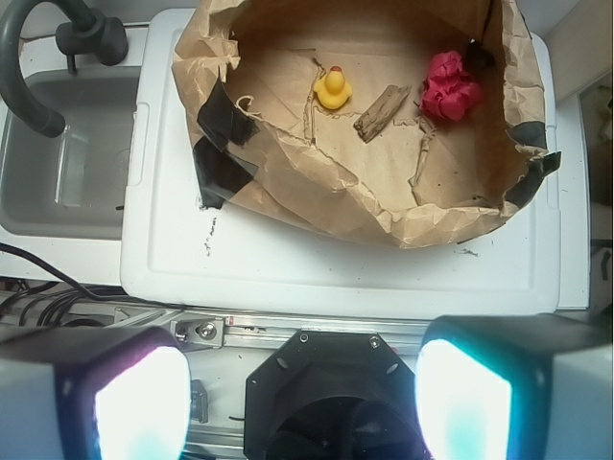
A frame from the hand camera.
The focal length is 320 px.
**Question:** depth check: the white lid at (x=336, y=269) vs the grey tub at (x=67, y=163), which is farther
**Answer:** The grey tub is further.

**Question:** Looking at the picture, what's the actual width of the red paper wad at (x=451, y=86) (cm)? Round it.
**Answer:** Around 5 cm, I'd say.

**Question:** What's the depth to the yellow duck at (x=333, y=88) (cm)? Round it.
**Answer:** The yellow duck at (x=333, y=88) sits about 28 cm away.

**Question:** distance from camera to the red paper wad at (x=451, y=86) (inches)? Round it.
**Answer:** I'd say 10 in.

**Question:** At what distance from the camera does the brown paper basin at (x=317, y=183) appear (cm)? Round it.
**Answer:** Looks like 17 cm.

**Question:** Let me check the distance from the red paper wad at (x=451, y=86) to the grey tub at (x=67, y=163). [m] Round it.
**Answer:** Estimated: 0.41 m.

